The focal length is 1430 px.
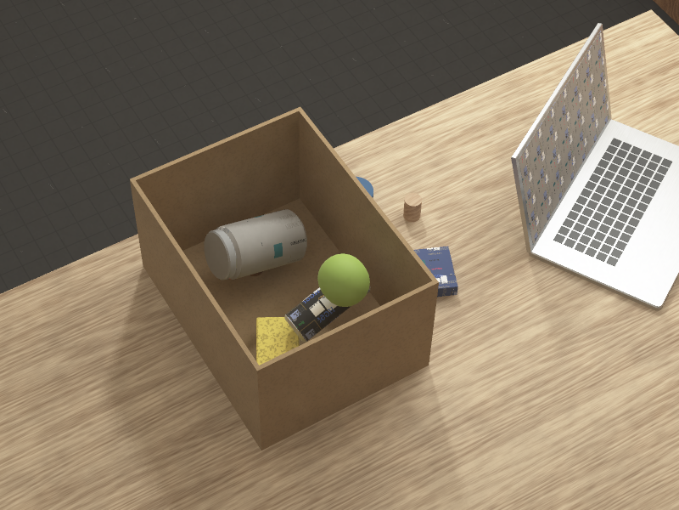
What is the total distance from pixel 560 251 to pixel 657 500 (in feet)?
1.517

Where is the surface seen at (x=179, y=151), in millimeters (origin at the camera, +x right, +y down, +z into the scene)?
(-412, -266, 3684)

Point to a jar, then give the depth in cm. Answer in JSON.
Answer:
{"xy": [255, 245], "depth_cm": 223.6}

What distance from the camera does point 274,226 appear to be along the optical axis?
226.3cm

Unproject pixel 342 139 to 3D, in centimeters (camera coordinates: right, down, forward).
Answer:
(0.8, -29.9, 371.8)

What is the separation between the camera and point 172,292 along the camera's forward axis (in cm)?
223.5

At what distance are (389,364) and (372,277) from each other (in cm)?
17.6

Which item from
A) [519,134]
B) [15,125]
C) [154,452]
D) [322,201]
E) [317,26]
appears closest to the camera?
[154,452]

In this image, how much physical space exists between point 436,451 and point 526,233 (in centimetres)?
41.2

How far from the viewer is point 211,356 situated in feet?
7.144

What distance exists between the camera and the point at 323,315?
2177mm

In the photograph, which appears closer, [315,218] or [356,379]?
[356,379]

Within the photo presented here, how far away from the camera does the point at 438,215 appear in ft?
7.953

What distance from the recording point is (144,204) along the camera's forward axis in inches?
84.81

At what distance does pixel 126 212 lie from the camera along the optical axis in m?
3.560

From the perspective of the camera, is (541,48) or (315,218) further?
(541,48)

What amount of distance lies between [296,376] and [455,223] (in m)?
0.508

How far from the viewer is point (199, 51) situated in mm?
3906
